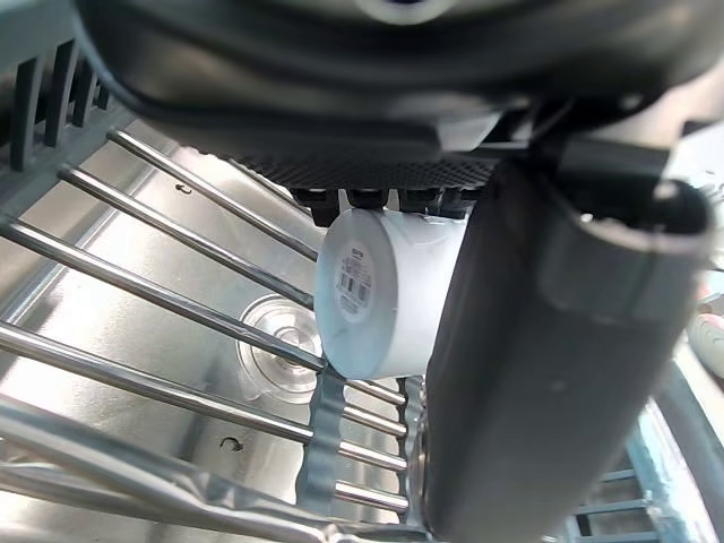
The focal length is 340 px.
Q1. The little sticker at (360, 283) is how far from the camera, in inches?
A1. Roughly 4.7 inches from the viewpoint.

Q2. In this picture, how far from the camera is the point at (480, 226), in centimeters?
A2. Looks like 5.5 centimeters.

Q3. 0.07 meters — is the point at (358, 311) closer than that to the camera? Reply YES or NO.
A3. NO

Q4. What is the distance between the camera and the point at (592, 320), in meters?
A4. Roughly 0.043 meters.

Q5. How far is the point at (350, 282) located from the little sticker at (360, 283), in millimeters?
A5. Looks like 5 millimeters.

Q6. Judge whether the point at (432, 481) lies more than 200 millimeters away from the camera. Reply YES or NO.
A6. NO

